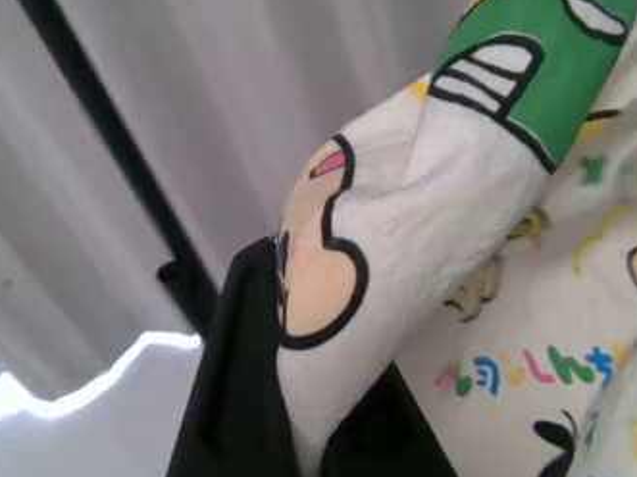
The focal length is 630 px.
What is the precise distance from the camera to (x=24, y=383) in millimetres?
1255

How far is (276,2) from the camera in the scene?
34.09 inches

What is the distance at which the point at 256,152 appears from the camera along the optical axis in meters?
1.06

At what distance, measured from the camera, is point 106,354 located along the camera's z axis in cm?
132.6

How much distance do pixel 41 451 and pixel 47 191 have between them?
0.56m

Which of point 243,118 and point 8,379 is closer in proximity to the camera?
point 243,118

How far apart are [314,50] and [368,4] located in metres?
0.10

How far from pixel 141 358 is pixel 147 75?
26.09 inches

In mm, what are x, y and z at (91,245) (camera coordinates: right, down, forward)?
(-447, 12, 1180)

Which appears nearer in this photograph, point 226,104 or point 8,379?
point 226,104

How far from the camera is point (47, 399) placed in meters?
1.29

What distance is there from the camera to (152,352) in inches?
52.22

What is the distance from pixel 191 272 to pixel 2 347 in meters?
0.89

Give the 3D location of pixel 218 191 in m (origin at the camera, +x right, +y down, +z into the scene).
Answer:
(-0.180, -0.083, 1.097)

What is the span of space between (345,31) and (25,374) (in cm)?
94.1

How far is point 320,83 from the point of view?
974 mm

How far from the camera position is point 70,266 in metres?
1.19

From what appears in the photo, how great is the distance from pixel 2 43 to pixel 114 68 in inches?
6.21

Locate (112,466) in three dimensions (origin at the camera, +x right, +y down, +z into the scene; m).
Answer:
(-0.404, 0.449, 1.158)

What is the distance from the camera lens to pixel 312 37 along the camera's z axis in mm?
914
